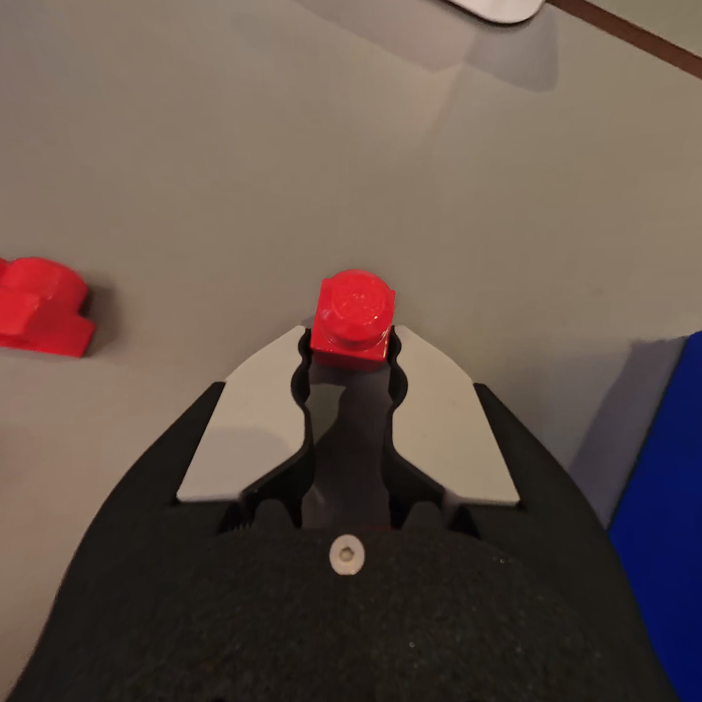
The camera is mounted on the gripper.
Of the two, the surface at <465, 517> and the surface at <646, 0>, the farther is the surface at <646, 0>.
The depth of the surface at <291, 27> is 19.8 cm.
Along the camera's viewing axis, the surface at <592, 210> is 18.2 cm out.
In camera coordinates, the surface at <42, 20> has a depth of 18.7 cm.
